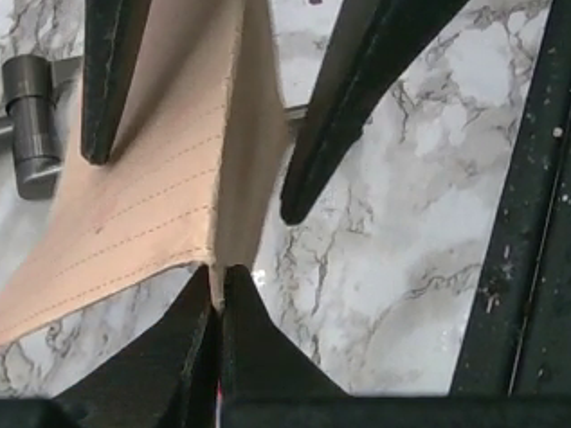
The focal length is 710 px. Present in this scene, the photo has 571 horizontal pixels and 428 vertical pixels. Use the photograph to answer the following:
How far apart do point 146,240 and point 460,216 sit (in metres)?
0.29

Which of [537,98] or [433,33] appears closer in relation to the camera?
[433,33]

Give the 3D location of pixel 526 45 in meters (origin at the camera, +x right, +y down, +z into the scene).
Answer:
(0.144, -0.101, 0.426)

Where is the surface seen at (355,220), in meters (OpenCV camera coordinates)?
(0.038, 0.003, 0.389)

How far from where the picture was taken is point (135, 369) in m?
0.09

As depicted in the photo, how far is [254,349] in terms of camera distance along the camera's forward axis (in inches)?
3.92

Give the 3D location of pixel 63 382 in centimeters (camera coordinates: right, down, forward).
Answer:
(-11.5, 8.7, 36.3)

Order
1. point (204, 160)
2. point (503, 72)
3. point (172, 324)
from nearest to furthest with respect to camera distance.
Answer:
point (172, 324), point (204, 160), point (503, 72)

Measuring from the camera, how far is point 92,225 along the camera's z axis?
14.3 centimetres

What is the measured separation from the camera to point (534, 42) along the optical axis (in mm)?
427

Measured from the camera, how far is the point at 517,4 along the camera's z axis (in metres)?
0.44

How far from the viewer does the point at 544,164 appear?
0.40 meters

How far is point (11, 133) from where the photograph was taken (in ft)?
1.29

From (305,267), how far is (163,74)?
22.5 centimetres

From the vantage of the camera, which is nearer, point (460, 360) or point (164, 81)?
point (164, 81)

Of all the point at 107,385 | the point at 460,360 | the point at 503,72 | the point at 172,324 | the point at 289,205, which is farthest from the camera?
the point at 503,72

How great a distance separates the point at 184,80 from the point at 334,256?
0.765 feet

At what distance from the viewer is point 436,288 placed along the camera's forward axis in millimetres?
374

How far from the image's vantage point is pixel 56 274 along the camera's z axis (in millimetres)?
137

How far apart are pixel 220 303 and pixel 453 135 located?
1.013 feet

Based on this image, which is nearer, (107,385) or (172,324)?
(107,385)

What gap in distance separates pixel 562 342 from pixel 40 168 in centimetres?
28.8

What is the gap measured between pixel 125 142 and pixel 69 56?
306 millimetres
